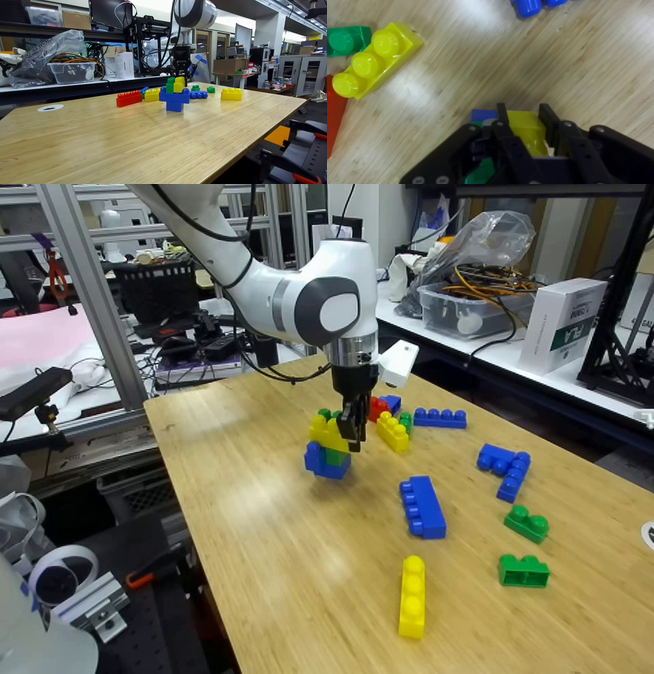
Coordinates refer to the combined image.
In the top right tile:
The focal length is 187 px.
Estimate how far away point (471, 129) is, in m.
0.12
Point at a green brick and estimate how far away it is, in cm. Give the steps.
Position in the image: (347, 42)
Endpoints: (347, 26), (350, 54)
Size in pixels = √((350 − 347)² + (54 − 26)²) = 28 px
Real size ≈ 3.1 cm
Depth = focal length × real size / size in pixels = 187 × 3.1 / 28 = 20.7 cm
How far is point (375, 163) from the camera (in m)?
0.28
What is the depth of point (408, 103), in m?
0.26
